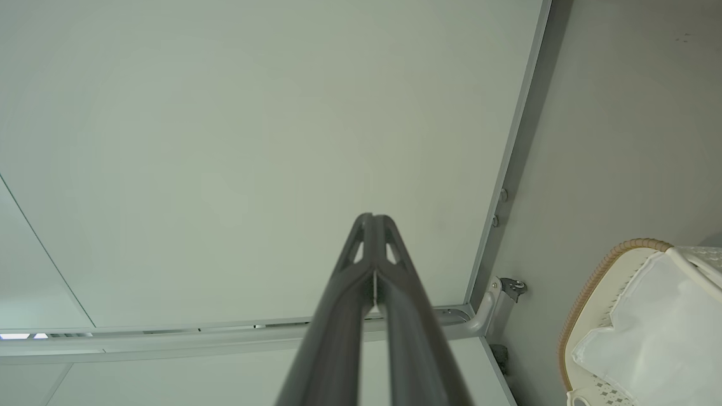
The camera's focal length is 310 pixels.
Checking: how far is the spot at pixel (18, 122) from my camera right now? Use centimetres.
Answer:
In this image, the depth of the spot at pixel (18, 122) is roughly 61.8cm.
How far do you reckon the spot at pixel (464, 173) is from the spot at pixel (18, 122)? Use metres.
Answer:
The spot at pixel (464, 173) and the spot at pixel (18, 122) are 0.996m apart.
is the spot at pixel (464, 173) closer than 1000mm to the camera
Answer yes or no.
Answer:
Yes.
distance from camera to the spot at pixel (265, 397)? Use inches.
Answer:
Along the camera's viewing axis, the spot at pixel (265, 397) is 30.6in out.
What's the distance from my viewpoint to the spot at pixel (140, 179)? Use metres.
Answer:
The spot at pixel (140, 179) is at a depth of 0.710m.
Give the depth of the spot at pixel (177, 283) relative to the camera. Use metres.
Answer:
From where the picture was taken, the spot at pixel (177, 283) is about 0.883m away.
